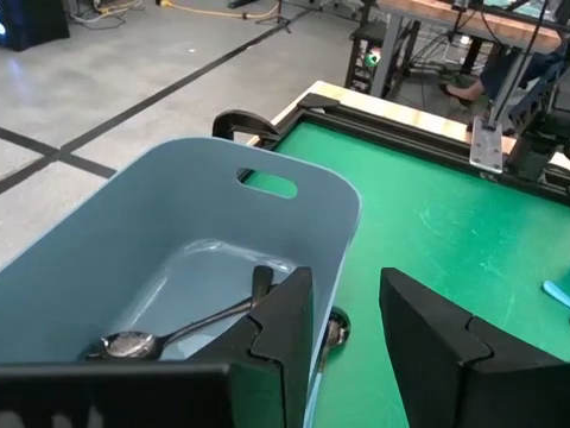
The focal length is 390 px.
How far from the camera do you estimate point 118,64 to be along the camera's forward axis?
8.660ft

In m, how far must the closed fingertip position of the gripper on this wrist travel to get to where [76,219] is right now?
0.221

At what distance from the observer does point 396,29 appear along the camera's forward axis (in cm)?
174.4

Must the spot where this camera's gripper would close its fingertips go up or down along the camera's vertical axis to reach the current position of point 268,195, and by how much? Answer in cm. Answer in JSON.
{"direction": "up", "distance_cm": 3.7}

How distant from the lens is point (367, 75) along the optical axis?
94.19 inches

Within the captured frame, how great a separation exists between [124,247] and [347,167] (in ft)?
1.104

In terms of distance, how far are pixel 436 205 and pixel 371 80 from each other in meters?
2.061

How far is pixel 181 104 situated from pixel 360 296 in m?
2.191

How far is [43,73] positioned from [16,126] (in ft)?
2.097

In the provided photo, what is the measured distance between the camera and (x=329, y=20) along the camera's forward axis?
4.050m

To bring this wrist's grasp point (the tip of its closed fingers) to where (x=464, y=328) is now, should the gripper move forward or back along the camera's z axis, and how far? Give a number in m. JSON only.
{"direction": "back", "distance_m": 0.041}

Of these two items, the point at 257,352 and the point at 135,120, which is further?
the point at 135,120

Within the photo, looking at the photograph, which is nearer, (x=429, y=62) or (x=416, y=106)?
(x=416, y=106)

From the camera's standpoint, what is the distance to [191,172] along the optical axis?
359mm

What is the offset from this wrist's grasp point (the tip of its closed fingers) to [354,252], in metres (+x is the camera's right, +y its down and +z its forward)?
(0.060, 0.023, 0.317)

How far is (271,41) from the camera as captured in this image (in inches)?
131.67

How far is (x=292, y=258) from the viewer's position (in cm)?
38.9

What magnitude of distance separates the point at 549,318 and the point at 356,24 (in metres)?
4.307

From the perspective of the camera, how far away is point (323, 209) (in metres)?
0.344

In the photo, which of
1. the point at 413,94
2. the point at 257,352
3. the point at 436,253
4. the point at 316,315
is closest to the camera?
the point at 257,352

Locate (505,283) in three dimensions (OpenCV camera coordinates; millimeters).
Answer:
(248, 78, 413)

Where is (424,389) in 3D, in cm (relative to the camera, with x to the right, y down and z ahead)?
(2.7, 3.4, 7.3)

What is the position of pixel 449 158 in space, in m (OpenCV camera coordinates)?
(0.256, -0.086, 0.582)

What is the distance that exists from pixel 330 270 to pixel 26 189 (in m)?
1.698

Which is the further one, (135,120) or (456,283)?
(135,120)

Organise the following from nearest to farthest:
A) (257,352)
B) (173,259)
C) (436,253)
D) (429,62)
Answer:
(257,352), (173,259), (436,253), (429,62)

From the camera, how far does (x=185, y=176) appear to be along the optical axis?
359mm
